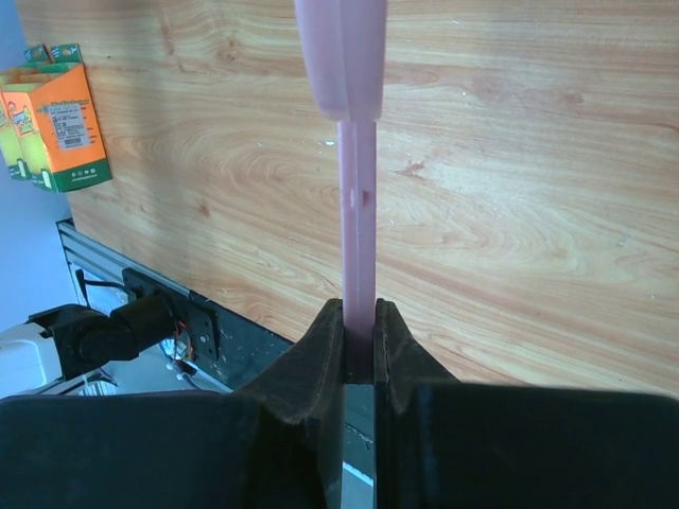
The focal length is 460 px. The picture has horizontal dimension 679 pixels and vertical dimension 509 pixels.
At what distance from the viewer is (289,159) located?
387 millimetres

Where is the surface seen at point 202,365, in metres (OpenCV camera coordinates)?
(-0.181, 0.146, 0.610)

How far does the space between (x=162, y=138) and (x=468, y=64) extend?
35.1cm

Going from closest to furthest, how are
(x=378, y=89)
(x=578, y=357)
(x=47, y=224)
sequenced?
(x=378, y=89), (x=578, y=357), (x=47, y=224)

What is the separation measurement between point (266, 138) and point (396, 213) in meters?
0.14

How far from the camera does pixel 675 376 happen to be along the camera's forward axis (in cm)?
25.3

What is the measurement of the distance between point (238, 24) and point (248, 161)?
0.11 m

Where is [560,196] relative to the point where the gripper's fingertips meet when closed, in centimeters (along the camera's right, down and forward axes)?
(12.8, -5.1, 10.9)

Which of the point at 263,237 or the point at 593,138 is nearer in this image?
the point at 593,138

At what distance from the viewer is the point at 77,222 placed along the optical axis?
0.72 meters

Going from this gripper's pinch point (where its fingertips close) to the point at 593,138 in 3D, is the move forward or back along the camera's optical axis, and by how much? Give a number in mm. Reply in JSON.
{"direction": "forward", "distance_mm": 88}

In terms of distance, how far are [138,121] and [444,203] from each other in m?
0.38

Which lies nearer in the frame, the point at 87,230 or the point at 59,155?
the point at 59,155

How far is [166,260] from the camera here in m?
0.59

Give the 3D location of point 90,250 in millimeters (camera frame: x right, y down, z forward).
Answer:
(-387, -6, 724)

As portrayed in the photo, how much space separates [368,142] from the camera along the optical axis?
10.5 cm

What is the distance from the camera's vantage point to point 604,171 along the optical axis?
0.788 feet

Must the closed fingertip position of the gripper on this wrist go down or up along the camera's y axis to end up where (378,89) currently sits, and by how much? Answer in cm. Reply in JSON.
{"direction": "up", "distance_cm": 5.4}

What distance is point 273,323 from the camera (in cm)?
48.6

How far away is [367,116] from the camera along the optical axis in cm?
10.2

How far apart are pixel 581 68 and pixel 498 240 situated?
111mm

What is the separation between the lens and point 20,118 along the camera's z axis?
543 millimetres

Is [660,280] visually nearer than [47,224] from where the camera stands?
Yes

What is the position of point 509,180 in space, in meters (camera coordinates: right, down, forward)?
(0.105, -0.045, 0.275)

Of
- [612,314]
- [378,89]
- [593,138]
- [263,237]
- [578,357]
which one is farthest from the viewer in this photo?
[263,237]

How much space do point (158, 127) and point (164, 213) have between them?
0.10 m

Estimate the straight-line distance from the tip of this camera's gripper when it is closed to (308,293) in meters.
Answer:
0.29
